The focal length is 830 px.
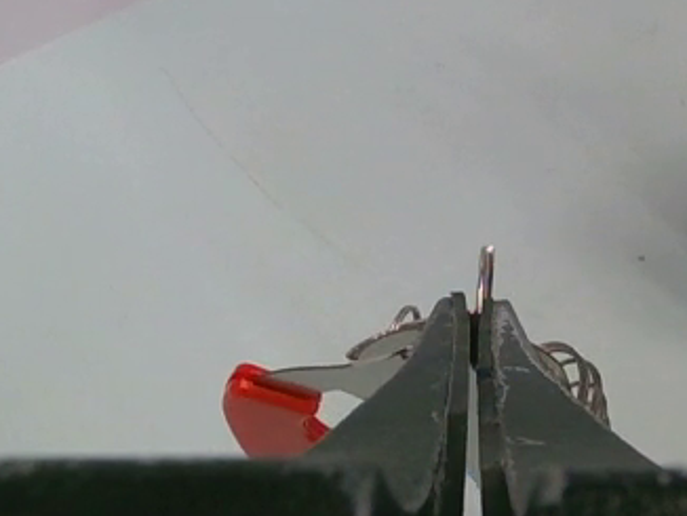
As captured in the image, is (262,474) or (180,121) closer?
(262,474)

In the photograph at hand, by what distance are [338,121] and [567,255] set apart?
0.198 metres

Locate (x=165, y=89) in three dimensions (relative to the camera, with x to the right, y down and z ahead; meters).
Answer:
(-0.130, -0.127, 0.639)

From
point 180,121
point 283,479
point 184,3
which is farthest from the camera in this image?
point 184,3

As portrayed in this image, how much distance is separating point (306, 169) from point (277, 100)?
77 millimetres

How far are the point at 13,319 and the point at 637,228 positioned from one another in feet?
1.240

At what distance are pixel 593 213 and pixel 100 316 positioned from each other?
0.989 ft

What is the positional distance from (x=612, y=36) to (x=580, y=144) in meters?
0.112

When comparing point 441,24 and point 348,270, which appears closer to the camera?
point 348,270

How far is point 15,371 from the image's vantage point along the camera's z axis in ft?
1.671

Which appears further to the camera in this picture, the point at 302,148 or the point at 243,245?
the point at 302,148

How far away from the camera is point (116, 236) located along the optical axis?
55.8 cm

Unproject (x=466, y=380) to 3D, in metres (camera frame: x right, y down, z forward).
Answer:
(0.016, 0.016, 0.107)

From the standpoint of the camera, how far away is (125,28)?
0.695m

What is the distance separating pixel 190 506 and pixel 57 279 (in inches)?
21.17

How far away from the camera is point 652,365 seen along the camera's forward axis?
16.26 inches

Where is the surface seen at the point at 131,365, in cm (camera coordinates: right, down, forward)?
(-11.7, 6.0, 49.4)

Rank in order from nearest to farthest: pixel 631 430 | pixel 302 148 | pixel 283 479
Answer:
pixel 283 479, pixel 631 430, pixel 302 148

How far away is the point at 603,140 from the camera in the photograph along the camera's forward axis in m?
0.518

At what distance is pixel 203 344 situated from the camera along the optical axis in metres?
0.492

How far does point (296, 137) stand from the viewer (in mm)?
579

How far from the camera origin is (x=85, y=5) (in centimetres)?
69.7

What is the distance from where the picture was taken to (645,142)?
508 millimetres
